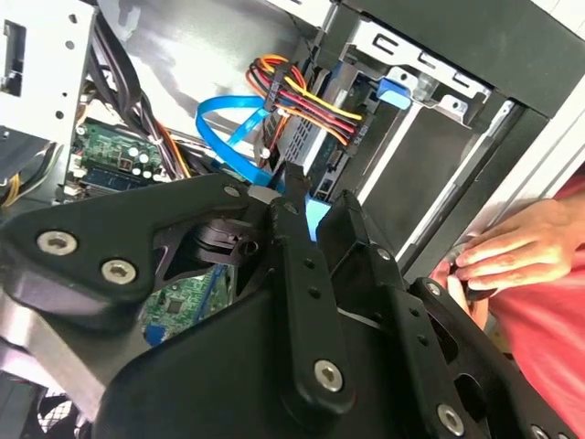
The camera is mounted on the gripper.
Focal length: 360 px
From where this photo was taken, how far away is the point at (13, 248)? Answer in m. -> 0.060 meters
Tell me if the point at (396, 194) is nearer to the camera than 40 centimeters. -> yes
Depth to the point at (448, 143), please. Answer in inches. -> 9.4 inches
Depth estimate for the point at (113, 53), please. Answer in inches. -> 7.0 inches
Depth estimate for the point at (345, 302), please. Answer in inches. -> 4.5 inches
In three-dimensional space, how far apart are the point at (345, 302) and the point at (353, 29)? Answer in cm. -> 11.5 centimeters
